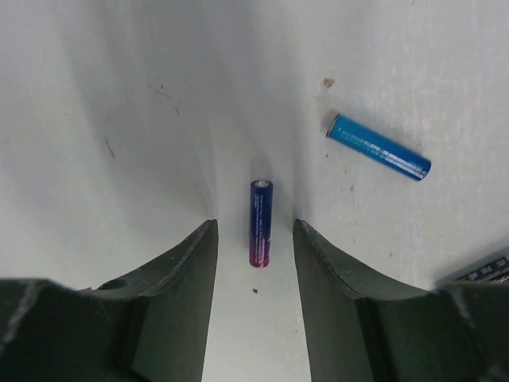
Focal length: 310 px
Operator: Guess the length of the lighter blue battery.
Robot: Approx. 43 millimeters
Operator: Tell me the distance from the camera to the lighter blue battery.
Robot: Approx. 124 millimeters
